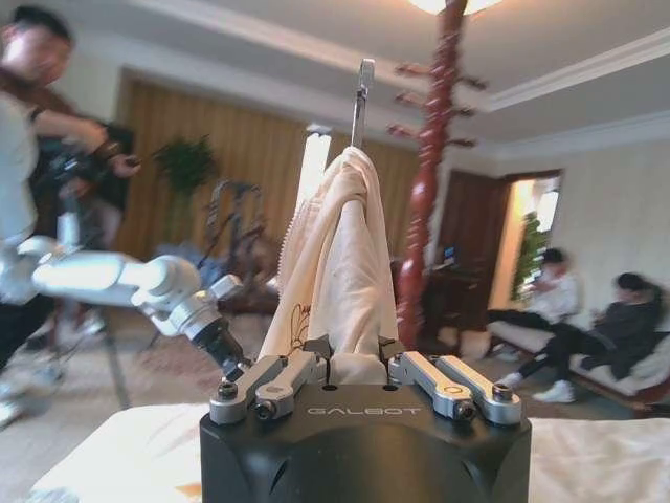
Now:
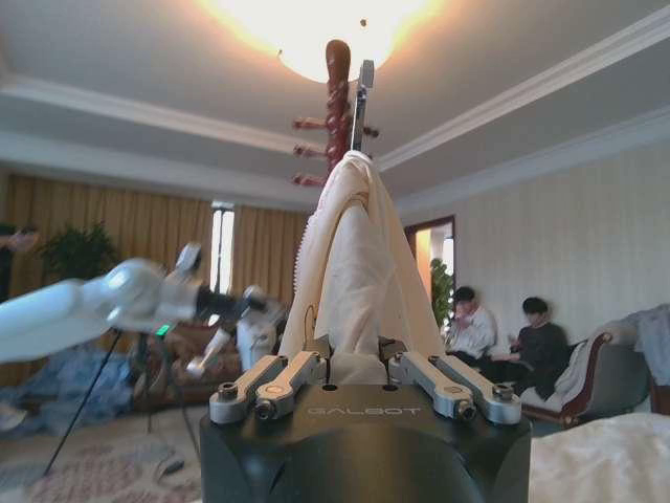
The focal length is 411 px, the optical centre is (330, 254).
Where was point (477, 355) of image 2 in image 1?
[554, 320]
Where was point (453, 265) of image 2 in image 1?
[552, 221]
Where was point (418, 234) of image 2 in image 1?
[517, 183]
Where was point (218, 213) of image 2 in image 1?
[314, 136]
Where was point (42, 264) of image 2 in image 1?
[155, 168]
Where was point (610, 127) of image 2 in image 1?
out of view
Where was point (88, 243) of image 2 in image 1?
[193, 154]
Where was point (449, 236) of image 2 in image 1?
[553, 189]
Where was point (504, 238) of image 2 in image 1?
[615, 203]
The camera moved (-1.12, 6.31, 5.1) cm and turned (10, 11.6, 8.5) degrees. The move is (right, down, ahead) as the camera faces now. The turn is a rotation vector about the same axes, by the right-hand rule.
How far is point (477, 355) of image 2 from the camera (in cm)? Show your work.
Same point in image 1: (554, 320)
Lens distortion: small
Corrected for the turn = (554, 320) rotated by (-10, -11.6, -8.5) degrees = (473, 360)
Disparity in y = 360 - 355 = 5 px, too small to triangulate
Depth ~ 426.4 cm
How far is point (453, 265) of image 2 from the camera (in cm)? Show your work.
Same point in image 1: (552, 221)
Lens distortion: small
Corrected for the turn = (552, 221) rotated by (-10, -11.6, -8.5) degrees = (452, 269)
Disparity in y = 269 - 265 = 4 px, too small to triangulate
Depth ~ 491.8 cm
